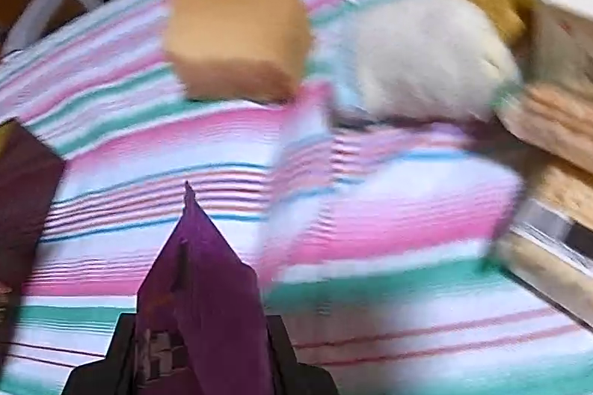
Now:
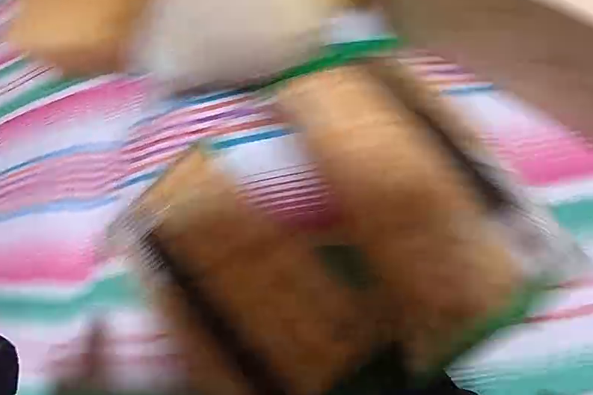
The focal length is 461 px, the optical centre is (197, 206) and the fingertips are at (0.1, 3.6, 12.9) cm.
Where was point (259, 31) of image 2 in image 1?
[472, 63]
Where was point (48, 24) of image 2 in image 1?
[193, 38]
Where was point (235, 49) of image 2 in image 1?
[445, 77]
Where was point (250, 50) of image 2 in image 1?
[457, 80]
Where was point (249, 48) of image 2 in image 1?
[457, 77]
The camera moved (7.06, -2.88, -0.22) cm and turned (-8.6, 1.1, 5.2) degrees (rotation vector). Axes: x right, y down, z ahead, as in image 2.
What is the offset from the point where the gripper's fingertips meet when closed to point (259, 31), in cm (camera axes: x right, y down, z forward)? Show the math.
Same point in image 1: (472, 63)
Lens distortion: too large to triangulate
Depth ≈ 13.8 cm
Right of the camera ≈ 2.0 cm
Down from the camera ≈ -5.6 cm
From the fingertips = (right, down, depth) − fingertips = (2.0, -5.6, 13.8) − (0.1, 3.6, 12.9) = (1.9, -9.2, 0.9) cm
Is that point where the fingertips would close? no
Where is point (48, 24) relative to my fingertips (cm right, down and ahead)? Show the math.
Same point in image 1: (193, 38)
Lens distortion: too large to triangulate
Depth ≈ 21.8 cm
Right of the camera ≈ -7.8 cm
Down from the camera ≈ -9.5 cm
From the fingertips = (right, down, depth) − fingertips = (-7.8, -9.5, 21.8) − (0.1, 3.6, 12.9) = (-7.9, -13.1, 8.9) cm
Is that point where the fingertips would close? no
